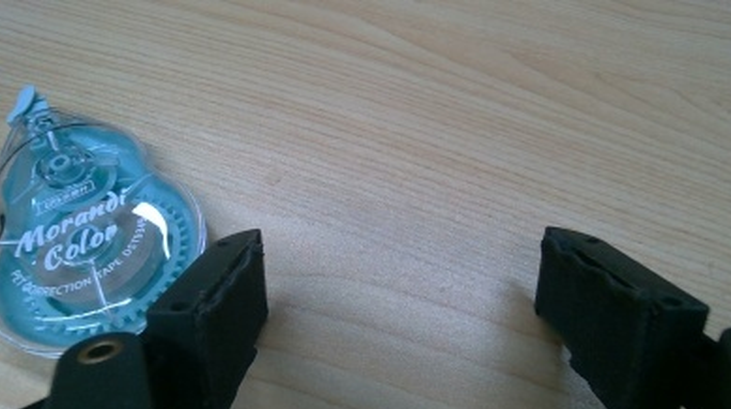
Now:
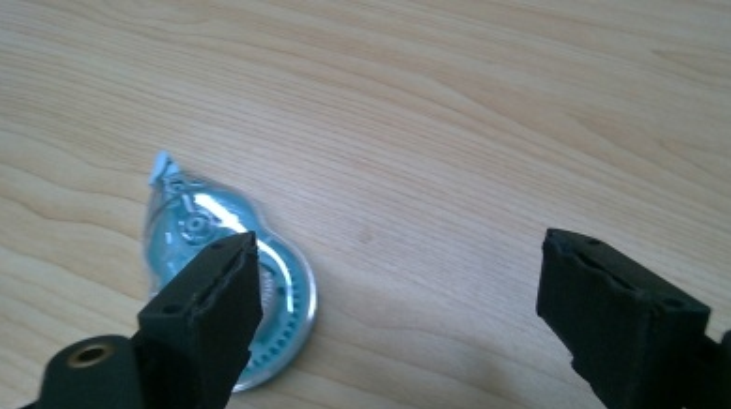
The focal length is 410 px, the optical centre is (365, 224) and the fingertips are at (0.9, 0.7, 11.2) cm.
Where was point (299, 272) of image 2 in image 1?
[188, 217]
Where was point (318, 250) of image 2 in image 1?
[215, 194]
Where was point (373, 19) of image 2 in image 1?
out of view
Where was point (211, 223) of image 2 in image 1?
[81, 161]
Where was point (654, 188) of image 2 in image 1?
[592, 120]
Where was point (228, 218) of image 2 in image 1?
[104, 157]
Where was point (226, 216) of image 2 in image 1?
[102, 155]
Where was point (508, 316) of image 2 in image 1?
[433, 255]
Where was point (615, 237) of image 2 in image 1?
[551, 169]
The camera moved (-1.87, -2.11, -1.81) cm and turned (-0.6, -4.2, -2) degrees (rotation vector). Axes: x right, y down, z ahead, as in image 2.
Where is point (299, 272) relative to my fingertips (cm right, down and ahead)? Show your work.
In image 1: (188, 217)
Lens distortion: small
With the camera's turn undone = (188, 217) rotated by (0.6, 4.2, 2) degrees = (223, 207)
Disparity in x = 223 - 299 = -76 px
Pixels from centre = 223 - 365 = -142 px
Depth = (focal length * move right - pixels from centre * move ahead) / disparity = (410 * (-1.87) - (-142) * (-1.81)) / (-76) = (-766.7 - 257.02) / (-76) = -1023.72 / (-76) = 13.5 cm
Right of the camera = (x - centre x) * depth / focal length = (299 - 365) * 13.5 / 410 = -2.2 cm
Down from the camera = (y - centre y) * depth / focal length = (272 - 224) * 13.5 / 410 = 1.6 cm
Offset = (right, down, depth) - fingertips = (-2.2, 1.6, 13.5) - (0.9, 0.7, 11.2) = (-3.1, 0.9, 2.3) cm
Between the fingers? no
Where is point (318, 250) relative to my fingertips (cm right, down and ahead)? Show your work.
In image 1: (215, 194)
Lens distortion: small
With the camera's turn undone = (215, 194) rotated by (0.6, 4.2, 2) degrees = (249, 186)
Disparity in x = 249 - 318 = -69 px
Pixels from centre = 249 - 365 = -116 px
Depth = (focal length * move right - pixels from centre * move ahead) / disparity = (410 * (-1.87) - (-116) * (-1.81)) / (-69) = (-766.7 - 209.96) / (-69) = -976.66 / (-69) = 14.2 cm
Right of the camera = (x - centre x) * depth / focal length = (318 - 365) * 14.2 / 410 = -1.6 cm
Down from the camera = (y - centre y) * depth / focal length = (250 - 224) * 14.2 / 410 = 0.9 cm
Offset = (right, down, depth) - fingertips = (-1.6, 0.9, 14.2) - (0.9, 0.7, 11.2) = (-2.5, 0.2, 3.0) cm
Between the fingers? no
